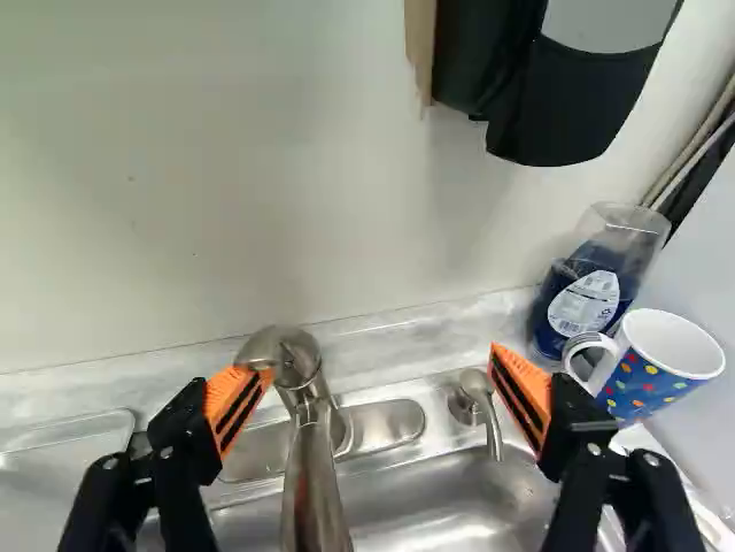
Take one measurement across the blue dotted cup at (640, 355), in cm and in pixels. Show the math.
Actual size ≈ 9.2 cm
Endpoints: (621, 320), (668, 404)
Apparent size = sqrt((668 - 621)^2 + (404 - 320)^2) = 96 px
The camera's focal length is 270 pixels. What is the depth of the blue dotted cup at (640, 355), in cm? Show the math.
Distance from the camera = focal length * actual size / apparent size = 270 * 9.2 / 96 = 25.9 cm
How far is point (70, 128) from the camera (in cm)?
18.2
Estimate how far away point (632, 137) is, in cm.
26.8
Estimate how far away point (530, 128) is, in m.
0.158
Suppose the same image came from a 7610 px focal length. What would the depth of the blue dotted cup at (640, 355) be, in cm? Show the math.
Distance from the camera = focal length * actual size / apparent size = 7610 * 9.2 / 96 = 729.3 cm
